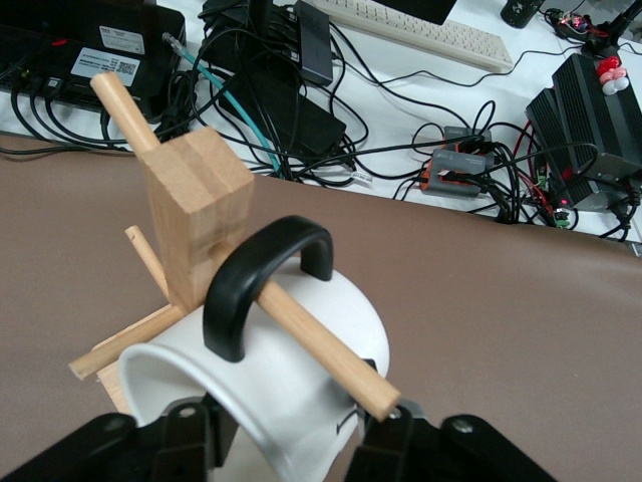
What would a ruler say the peg is, lengthwise? Give it in m. Answer in a sentence.
Tip to tip, the peg measures about 0.051 m.

Please compute the straight-line distance between the rack post near (x=196, y=208) and the peg near (x=323, y=348). Give it in m. Answer in a sentence.
distance from the rack post to the peg is roughly 0.055 m

Depth to the rack post, please. Give it in m. Answer in a sentence.
By my estimate, the rack post is 0.112 m from the camera.

How far away from the viewer does the handle sit? Give it in m. Answer in a sentence.
The distance between the camera and the handle comes out to 0.119 m.

